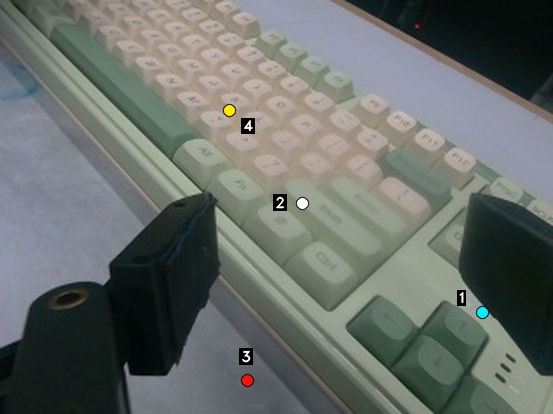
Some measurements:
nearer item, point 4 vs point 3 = Point 3
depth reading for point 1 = 14 cm
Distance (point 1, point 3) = 9 cm
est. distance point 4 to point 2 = 7 cm
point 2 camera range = 15 cm
